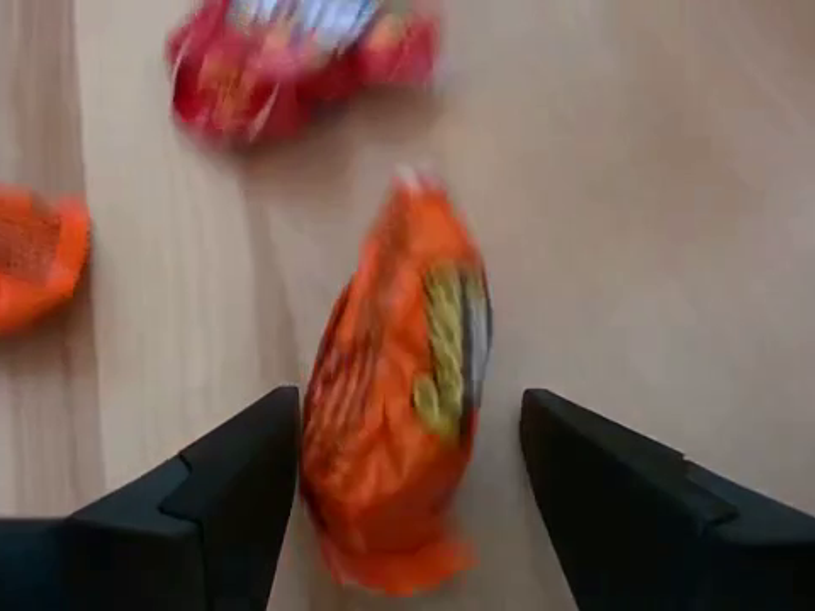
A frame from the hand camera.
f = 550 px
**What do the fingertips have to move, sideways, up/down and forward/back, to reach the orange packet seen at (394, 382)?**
0.5 centimetres left, 1.3 centimetres up, 1.6 centimetres back.

